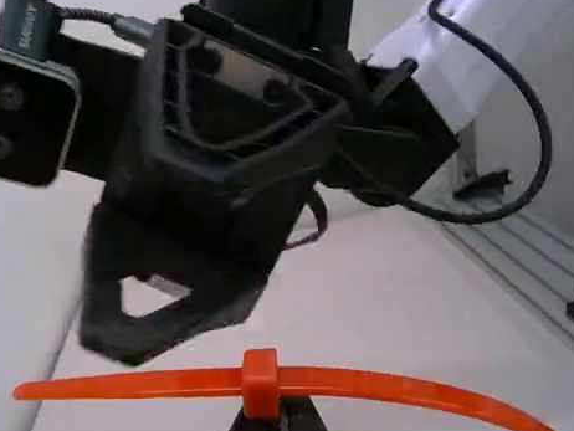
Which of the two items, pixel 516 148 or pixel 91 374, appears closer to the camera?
pixel 91 374

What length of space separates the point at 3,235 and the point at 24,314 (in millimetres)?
126

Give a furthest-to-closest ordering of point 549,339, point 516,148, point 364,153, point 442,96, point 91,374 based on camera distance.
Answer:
point 516,148 → point 91,374 → point 549,339 → point 442,96 → point 364,153

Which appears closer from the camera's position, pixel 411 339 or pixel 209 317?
pixel 209 317

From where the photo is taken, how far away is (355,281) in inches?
30.72

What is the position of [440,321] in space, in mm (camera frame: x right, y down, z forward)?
(205, 142, 649)

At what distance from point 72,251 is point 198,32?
886 mm

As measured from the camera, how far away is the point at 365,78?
28.0 centimetres

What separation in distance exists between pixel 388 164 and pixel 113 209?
14.4cm

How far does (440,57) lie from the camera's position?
262 mm

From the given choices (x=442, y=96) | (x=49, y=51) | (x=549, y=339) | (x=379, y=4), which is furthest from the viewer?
(x=379, y=4)

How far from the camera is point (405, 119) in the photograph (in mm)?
264

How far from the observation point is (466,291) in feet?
2.29

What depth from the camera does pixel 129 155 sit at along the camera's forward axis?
0.17m

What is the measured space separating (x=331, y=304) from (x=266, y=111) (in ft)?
2.01

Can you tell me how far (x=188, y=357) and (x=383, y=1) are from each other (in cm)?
67.7

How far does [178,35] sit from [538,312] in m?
0.62

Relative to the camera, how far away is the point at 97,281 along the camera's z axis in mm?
125

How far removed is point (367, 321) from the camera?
0.68 meters

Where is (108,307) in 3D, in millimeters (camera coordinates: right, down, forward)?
(-44, 23, 118)

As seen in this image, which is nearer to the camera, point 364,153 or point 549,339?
point 364,153

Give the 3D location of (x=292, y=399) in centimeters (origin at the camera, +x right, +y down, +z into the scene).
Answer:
(0.1, 3.2, 8.3)

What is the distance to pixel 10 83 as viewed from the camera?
6.27 inches
